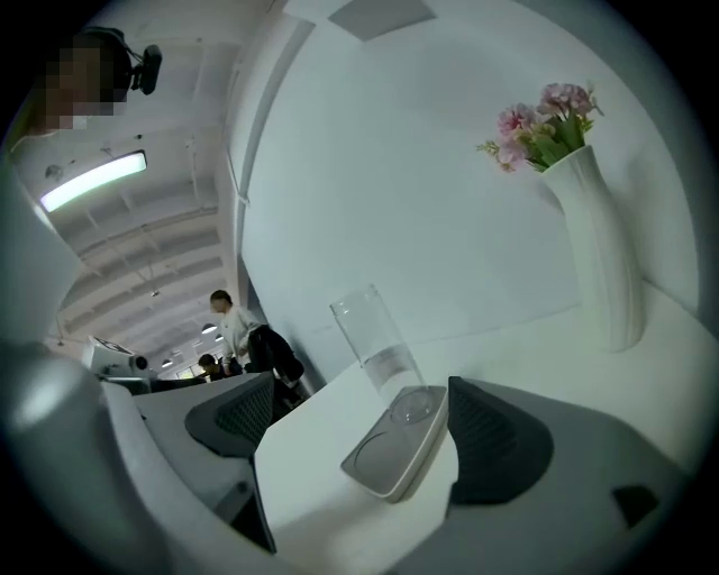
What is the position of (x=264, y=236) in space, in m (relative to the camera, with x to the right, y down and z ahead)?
(-0.670, -0.375, 1.088)

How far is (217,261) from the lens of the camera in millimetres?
3370

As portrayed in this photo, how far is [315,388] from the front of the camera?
61.16 inches

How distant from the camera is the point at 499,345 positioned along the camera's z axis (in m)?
0.278

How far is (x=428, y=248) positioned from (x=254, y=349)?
4.256ft

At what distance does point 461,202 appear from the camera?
0.968 feet

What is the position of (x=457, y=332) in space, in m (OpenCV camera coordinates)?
(0.254, 0.113, 0.392)

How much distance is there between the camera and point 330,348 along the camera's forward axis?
948 millimetres

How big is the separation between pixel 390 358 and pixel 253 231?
150.5cm

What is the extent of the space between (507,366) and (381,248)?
1.339 ft

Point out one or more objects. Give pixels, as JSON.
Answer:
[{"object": "grey tray", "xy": [394, 456]}]

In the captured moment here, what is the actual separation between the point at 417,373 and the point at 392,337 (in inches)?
2.68

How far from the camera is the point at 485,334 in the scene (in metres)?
0.336

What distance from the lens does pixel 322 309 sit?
83.9 centimetres

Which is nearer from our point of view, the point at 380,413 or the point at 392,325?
the point at 392,325

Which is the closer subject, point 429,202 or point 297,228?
point 429,202

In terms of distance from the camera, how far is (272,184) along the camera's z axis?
80.8 centimetres

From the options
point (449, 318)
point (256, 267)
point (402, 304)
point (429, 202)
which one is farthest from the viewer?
point (256, 267)
